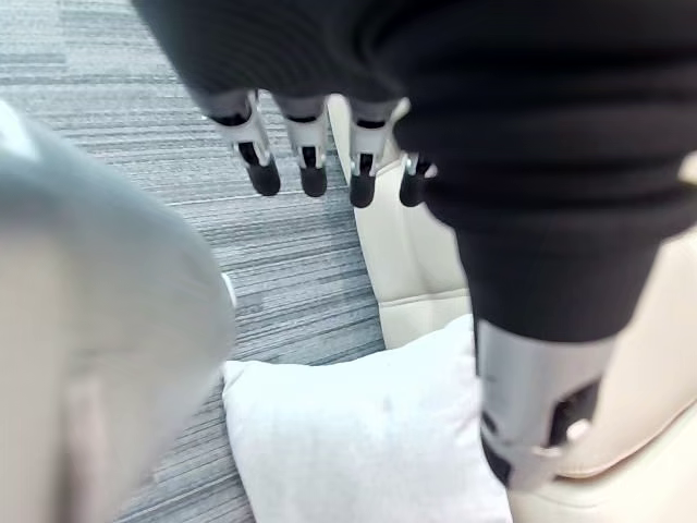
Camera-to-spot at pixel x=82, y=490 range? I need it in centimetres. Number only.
12.0

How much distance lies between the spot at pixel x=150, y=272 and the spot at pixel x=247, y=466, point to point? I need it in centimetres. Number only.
39.3

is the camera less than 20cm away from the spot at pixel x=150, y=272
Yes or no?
Yes

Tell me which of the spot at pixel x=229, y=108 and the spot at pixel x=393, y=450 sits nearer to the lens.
spot at pixel x=229, y=108

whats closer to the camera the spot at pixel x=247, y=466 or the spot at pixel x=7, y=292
spot at pixel x=7, y=292

